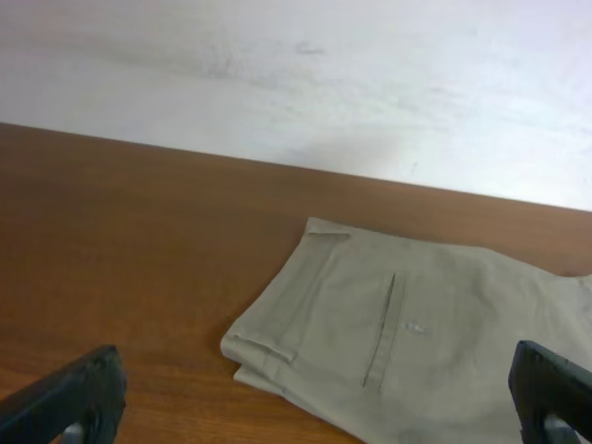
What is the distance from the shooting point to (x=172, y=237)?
0.429 metres

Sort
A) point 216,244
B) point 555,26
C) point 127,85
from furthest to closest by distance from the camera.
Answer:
1. point 127,85
2. point 555,26
3. point 216,244

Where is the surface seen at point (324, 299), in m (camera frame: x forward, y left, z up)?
(0.371, -0.027, -0.071)

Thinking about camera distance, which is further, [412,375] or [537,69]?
[537,69]

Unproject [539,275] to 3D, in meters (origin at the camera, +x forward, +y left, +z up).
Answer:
(0.440, -0.280, -0.062)

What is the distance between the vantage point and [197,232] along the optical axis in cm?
44.3

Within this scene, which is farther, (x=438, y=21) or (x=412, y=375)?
(x=438, y=21)

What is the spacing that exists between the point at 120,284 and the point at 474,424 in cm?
30.6

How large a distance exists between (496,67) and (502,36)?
3.8 cm

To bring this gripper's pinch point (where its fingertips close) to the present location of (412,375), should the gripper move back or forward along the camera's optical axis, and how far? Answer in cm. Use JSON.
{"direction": "forward", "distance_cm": 21.1}

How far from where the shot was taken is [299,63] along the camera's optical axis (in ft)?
1.801

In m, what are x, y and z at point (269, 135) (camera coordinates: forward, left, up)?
(0.604, 0.039, 0.130)

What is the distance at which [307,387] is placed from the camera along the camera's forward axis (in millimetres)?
288

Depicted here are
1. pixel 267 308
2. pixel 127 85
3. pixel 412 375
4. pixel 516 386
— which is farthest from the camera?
pixel 127 85

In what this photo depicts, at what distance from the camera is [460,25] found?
1.654 ft

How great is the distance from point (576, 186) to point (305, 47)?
0.466 metres

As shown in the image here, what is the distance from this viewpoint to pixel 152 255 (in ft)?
1.309

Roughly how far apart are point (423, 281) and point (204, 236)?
0.237 meters

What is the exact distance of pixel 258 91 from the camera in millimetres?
574

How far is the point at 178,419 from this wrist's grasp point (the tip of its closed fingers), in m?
0.204

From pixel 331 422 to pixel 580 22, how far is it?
0.565m

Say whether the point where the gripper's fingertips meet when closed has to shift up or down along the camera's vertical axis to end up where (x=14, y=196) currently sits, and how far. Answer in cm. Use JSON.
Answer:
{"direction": "up", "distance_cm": 6.2}

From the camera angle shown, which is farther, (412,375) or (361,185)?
(361,185)

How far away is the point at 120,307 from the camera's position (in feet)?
1.106

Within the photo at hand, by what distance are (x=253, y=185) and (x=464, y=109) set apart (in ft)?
1.044

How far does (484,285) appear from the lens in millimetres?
415

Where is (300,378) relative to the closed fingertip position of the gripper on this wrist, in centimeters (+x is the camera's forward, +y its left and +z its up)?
(19.9, 0.2, -8.1)
